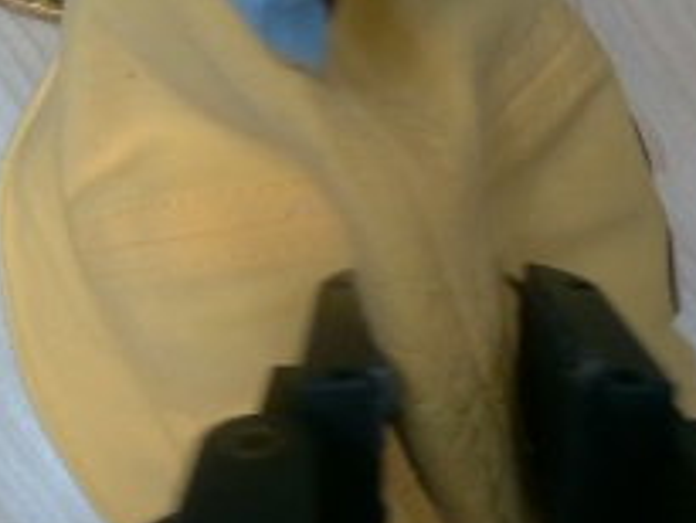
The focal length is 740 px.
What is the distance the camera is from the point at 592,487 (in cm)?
7.5

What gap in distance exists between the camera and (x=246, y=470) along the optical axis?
66mm

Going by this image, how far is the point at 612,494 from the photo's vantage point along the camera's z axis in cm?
7.5

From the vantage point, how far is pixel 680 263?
0.220 meters

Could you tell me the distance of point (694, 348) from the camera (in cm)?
22.0

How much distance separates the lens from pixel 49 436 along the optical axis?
199 mm

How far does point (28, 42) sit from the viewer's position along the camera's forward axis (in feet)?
0.671
